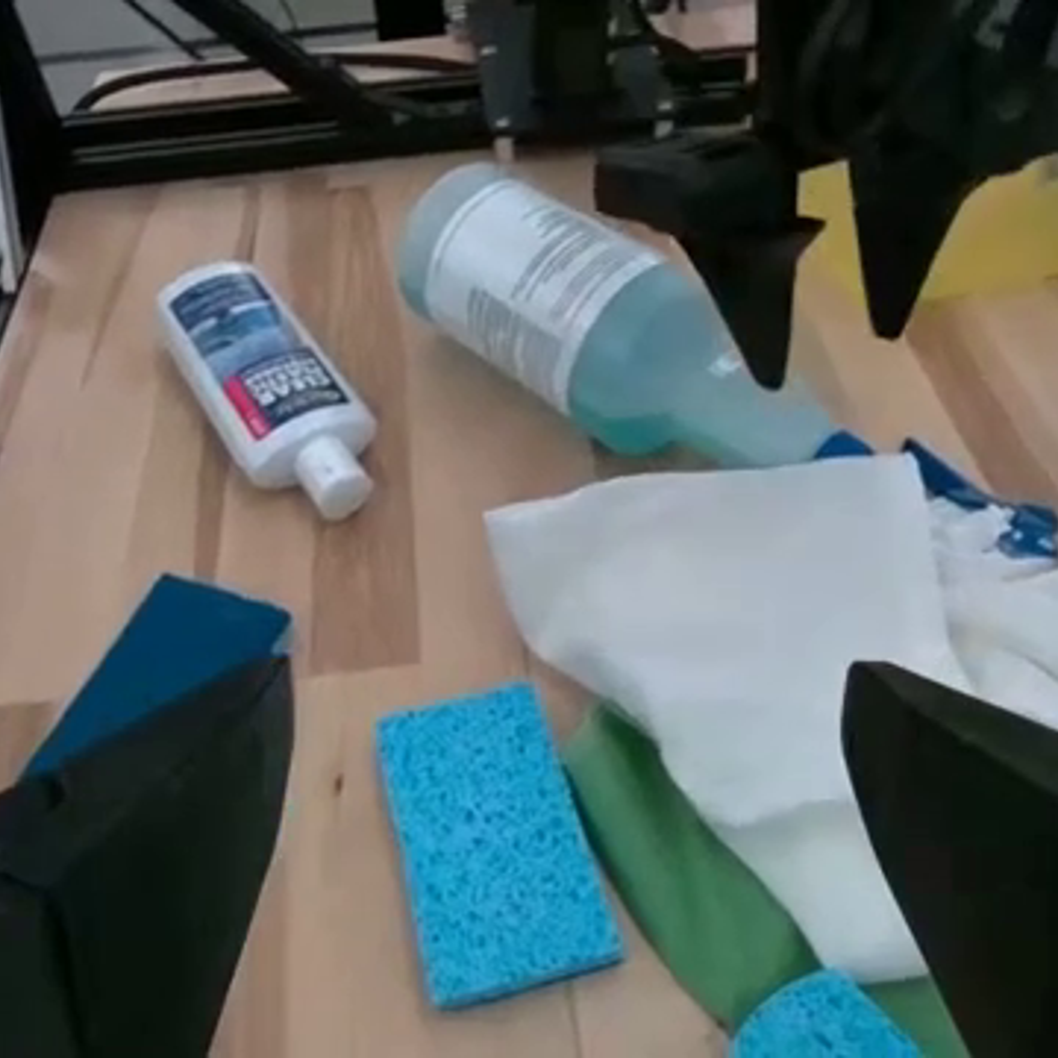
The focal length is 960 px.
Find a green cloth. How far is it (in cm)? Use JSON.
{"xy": [706, 912], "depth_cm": 31.9}
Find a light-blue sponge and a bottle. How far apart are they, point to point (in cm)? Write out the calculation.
Light-blue sponge: at (512, 909), depth ≈ 31.2 cm
Bottle: at (283, 407), depth ≈ 44.8 cm
Offset across the image ≈ 21.0 cm
Depth offset = 44.8 − 31.2 = 13.6 cm
Straight-line distance = √(offset across the image² + depth offset²) = √(21.0² + 13.6²) = 25.0 cm
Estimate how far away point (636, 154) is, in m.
0.312
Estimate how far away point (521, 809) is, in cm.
33.4
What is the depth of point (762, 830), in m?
0.315
